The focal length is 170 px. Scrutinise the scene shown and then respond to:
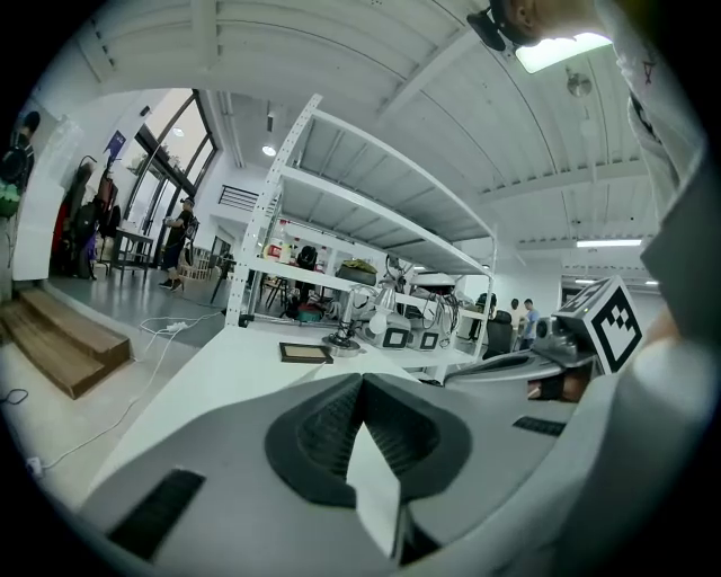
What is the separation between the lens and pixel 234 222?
4.902 metres

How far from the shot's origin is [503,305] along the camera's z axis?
150.49 inches

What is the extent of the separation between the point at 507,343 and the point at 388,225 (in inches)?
96.23

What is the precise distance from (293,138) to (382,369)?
1.012 meters

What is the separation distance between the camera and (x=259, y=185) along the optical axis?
4.902 m

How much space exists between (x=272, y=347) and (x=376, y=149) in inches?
44.00

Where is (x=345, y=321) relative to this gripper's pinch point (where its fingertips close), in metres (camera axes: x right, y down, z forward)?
(-0.056, 0.076, 0.489)

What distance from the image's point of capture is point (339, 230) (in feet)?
4.255

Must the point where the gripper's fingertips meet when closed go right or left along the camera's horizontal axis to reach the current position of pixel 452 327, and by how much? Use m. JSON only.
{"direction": "right", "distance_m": 0.650}

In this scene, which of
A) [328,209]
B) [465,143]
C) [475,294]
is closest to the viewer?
[328,209]

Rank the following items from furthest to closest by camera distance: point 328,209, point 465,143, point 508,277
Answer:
point 508,277, point 465,143, point 328,209

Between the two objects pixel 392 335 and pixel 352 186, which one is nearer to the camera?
pixel 392 335

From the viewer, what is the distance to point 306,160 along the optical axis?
3.443 ft

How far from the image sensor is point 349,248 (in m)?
6.222

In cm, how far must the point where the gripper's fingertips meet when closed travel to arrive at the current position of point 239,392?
28.7

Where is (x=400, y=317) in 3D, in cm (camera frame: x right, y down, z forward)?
(29.6, 22.3, 117.1)

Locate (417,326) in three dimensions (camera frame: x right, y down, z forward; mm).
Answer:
(454, 314, 1256)

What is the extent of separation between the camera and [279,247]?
734mm

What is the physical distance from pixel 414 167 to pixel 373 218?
429mm

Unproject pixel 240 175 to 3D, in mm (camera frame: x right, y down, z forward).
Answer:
(-4089, -3838, 4555)

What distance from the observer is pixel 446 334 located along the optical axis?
1.064 meters

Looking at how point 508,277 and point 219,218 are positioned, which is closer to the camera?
point 508,277

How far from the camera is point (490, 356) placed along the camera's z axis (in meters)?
1.878

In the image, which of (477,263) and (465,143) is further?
(465,143)

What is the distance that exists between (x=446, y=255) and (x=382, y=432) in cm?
135.0

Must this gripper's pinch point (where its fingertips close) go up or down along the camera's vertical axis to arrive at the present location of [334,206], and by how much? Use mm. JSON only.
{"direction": "up", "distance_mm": 500}

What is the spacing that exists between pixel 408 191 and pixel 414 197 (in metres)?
0.093
